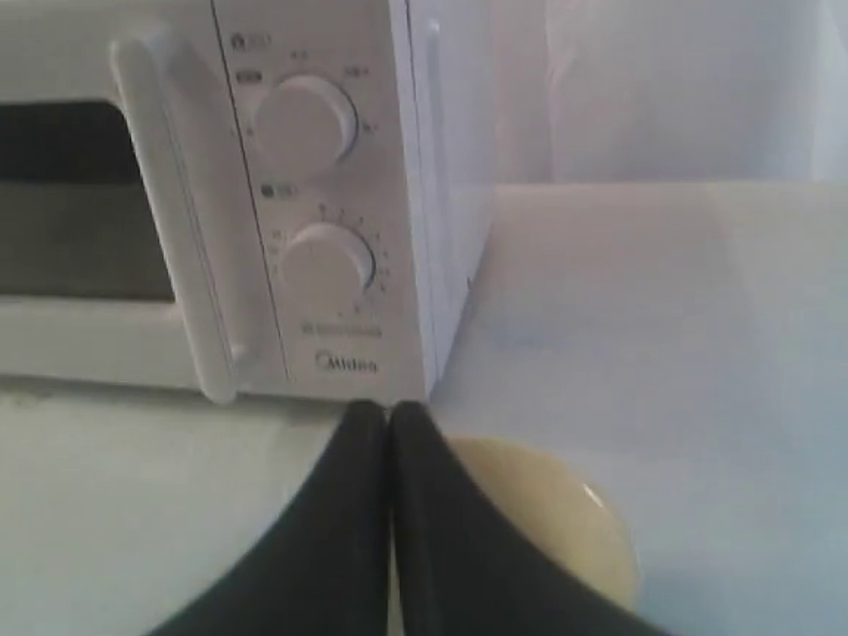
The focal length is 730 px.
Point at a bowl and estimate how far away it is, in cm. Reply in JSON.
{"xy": [553, 530], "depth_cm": 31.3}
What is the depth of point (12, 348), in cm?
48.6
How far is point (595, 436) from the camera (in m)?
0.404
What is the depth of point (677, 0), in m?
0.702
